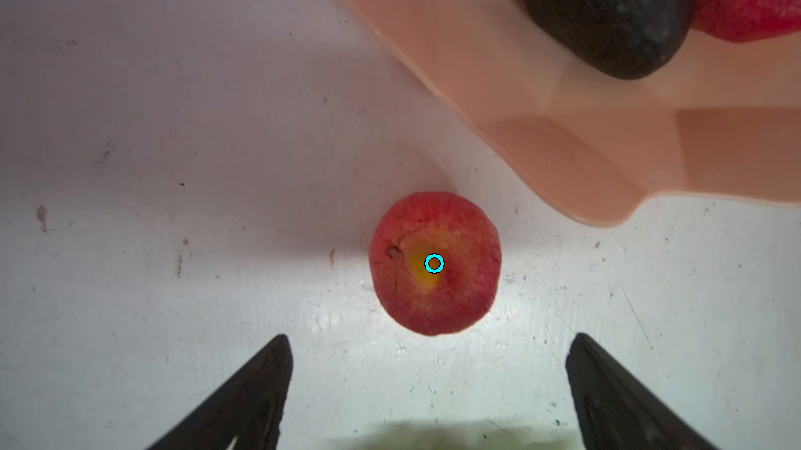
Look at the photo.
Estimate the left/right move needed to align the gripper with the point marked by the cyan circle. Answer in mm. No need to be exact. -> 4 mm right
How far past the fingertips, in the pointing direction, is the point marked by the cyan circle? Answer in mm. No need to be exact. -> 25 mm
